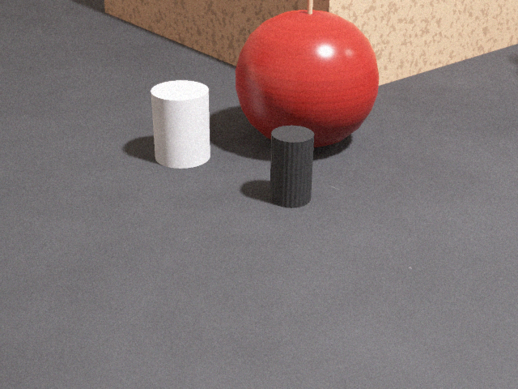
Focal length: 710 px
(1) The cylinder at (180, 123) and the surface at (316, 69): distance?
Solution: about 6.5 cm
(2) depth of the cap at (291, 166)
Solution: about 28.9 cm
(3) At what distance from the camera does the cylinder at (180, 123) appear?
Solution: about 32.0 cm
(4) how far away is the surface at (510, 34) from the camera in this shot
Solution: about 50.7 cm
(5) Estimate the camera's range to the surface at (68, 251).
Solution: about 26.7 cm
(6) Compute the depth of the surface at (476, 90) in camera coordinates.
Solution: about 42.9 cm
